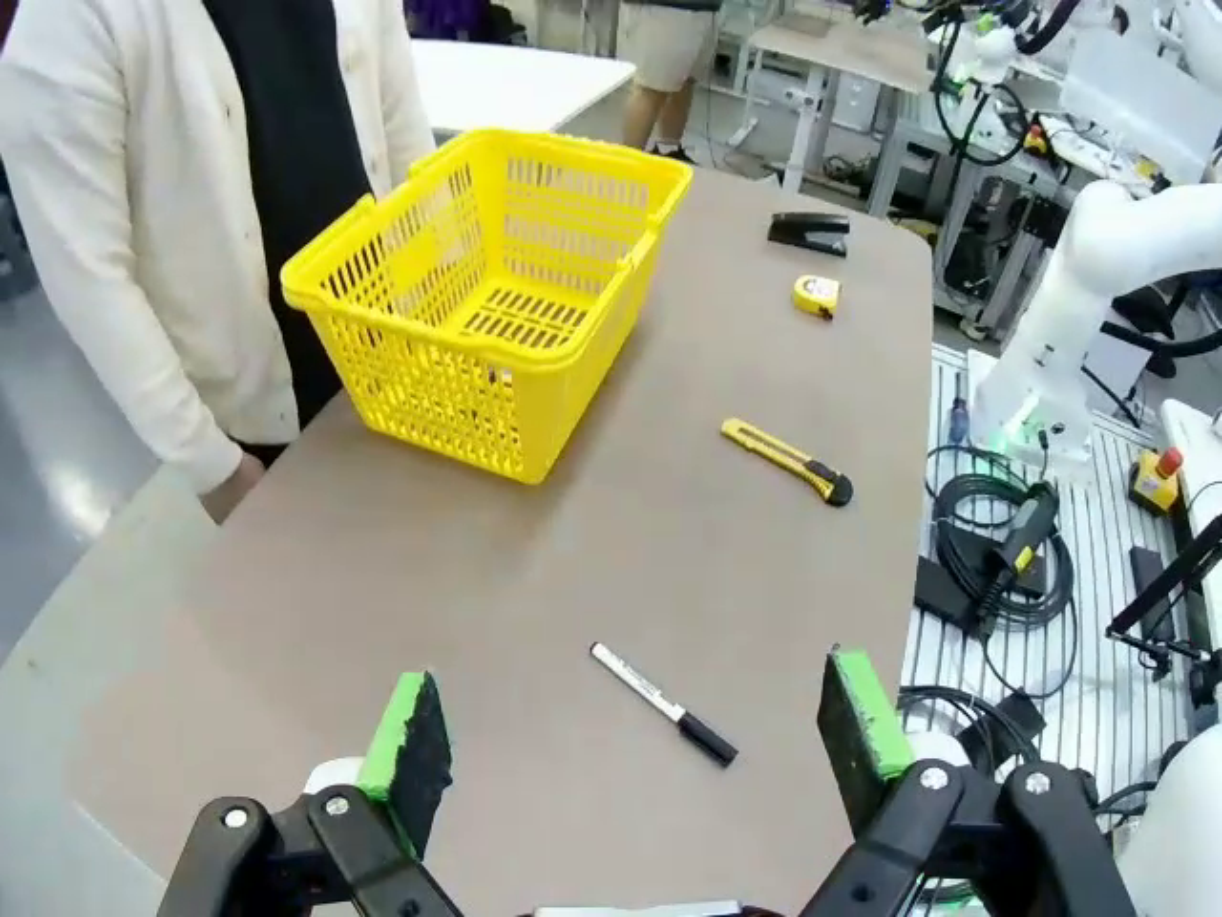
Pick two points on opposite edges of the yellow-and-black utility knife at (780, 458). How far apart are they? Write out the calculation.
Physical size ≈ 14.4 cm
Endpoints: (721, 426), (850, 497)
Apparent size = √((850 − 721)² + (497 − 426)²) = 147 px
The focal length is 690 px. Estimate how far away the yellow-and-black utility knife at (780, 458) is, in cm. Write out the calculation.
Depth = focal length × physical size ÷ apparent size = 690 × 14.4 ÷ 147 = 67.6 cm
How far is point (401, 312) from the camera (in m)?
0.652
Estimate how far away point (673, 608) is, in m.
0.549
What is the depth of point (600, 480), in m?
0.628
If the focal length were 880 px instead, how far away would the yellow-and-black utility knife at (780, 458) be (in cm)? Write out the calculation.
Depth = focal length × physical size ÷ apparent size = 880 × 14.4 ÷ 147 = 86.2 cm
